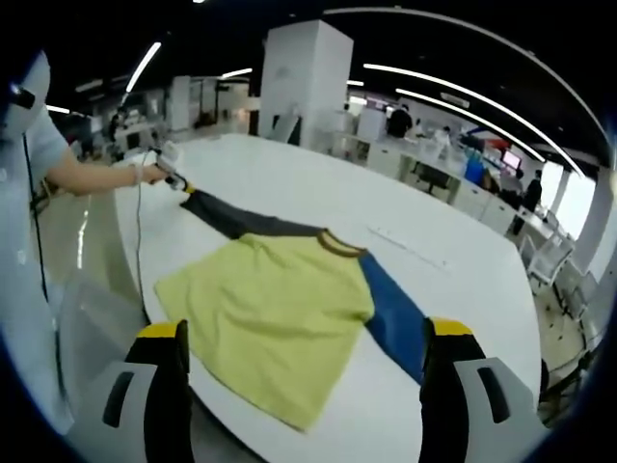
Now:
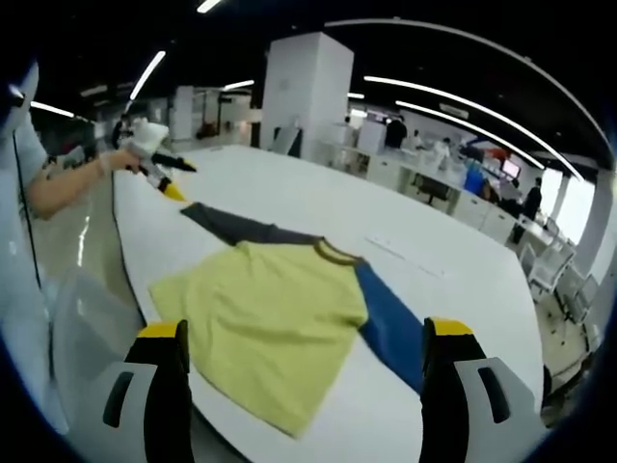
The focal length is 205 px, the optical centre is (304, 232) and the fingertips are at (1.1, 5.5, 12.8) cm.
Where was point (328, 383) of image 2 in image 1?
[334, 378]
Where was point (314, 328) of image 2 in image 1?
[320, 323]
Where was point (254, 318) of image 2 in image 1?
[259, 313]
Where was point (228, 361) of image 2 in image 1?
[234, 356]
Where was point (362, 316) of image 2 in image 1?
[369, 310]
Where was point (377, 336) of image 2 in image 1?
[383, 330]
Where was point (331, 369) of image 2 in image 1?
[337, 364]
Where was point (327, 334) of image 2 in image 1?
[333, 328]
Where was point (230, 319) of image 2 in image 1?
[236, 315]
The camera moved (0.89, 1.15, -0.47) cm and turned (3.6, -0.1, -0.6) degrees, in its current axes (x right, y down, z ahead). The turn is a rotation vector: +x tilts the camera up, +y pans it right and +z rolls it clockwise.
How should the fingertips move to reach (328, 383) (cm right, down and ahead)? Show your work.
Match in image 1: (334, 378)
Lens distortion: too large to triangulate
Depth ≈ 23.5 cm
Right of the camera ≈ 3.4 cm
Down from the camera ≈ 21.7 cm
Offset = (right, down, depth) − fingertips = (3.4, 21.7, 23.5) − (1.1, 5.5, 12.8) = (2.3, 16.2, 10.7) cm
Between the fingers? no
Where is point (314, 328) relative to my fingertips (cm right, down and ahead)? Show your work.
Match in image 1: (320, 323)
Lens distortion: too large to triangulate
Depth ≈ 31.3 cm
Right of the camera ≈ 1.6 cm
Down from the camera ≈ 15.9 cm
Offset = (right, down, depth) − fingertips = (1.6, 15.9, 31.3) − (1.1, 5.5, 12.8) = (0.5, 10.4, 18.5) cm
Between the fingers? no
